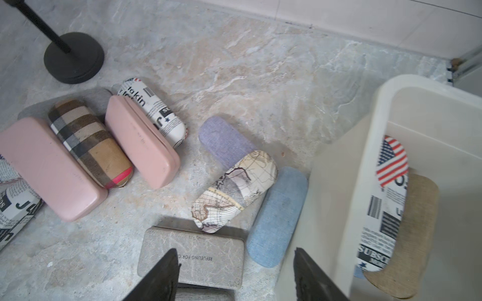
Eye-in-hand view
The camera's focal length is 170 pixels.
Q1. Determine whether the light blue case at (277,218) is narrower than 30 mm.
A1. no

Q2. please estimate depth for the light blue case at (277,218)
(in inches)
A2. Roughly 10.7 in from the viewpoint.

